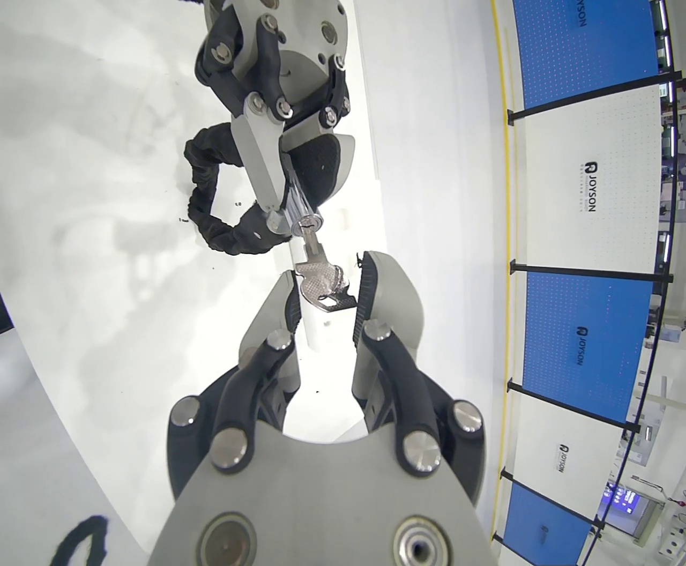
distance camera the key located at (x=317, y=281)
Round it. 12 cm
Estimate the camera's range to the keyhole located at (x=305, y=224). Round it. 14 cm
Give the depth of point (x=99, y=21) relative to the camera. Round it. 27 cm
